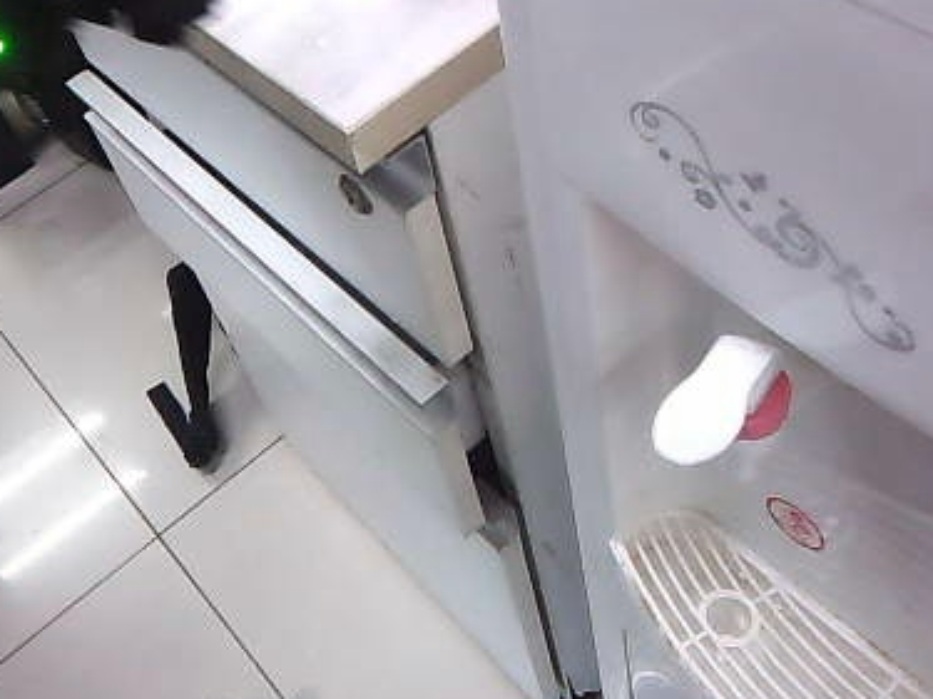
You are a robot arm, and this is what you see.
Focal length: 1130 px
the white tap @ (700, 421) grasp width:
18 mm
the white tap @ (700, 421) depth:
293 mm
